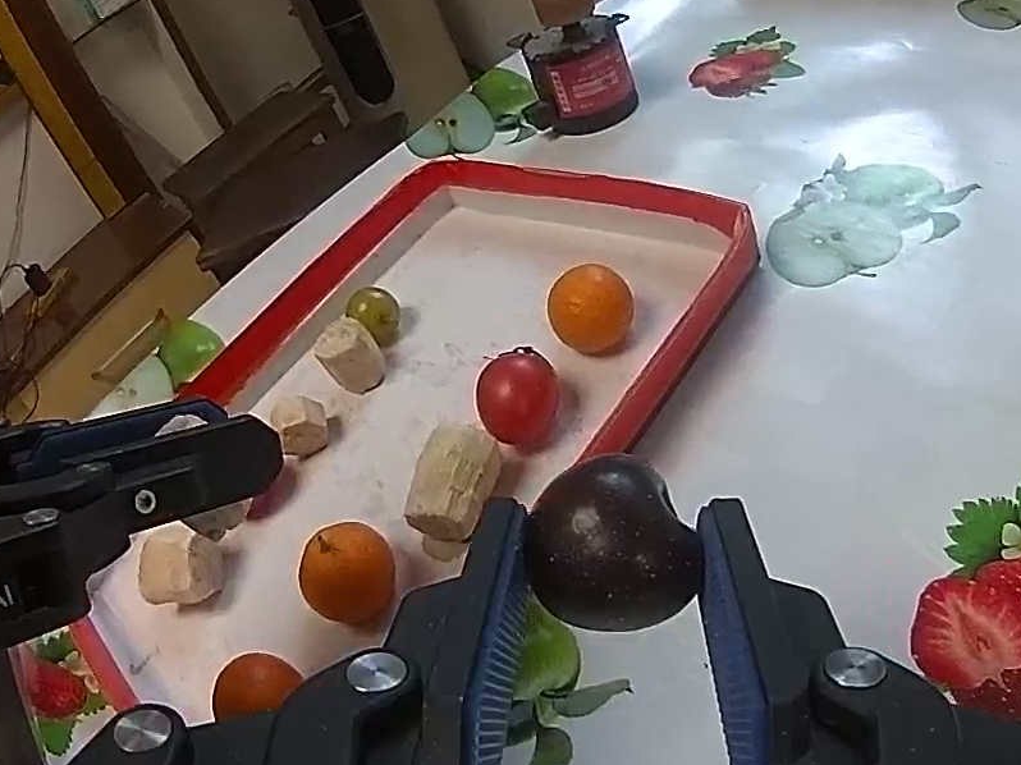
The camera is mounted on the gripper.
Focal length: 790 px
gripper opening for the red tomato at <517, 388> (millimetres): 31
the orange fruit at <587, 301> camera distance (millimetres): 305
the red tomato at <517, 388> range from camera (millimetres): 284
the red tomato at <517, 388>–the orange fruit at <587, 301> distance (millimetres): 46
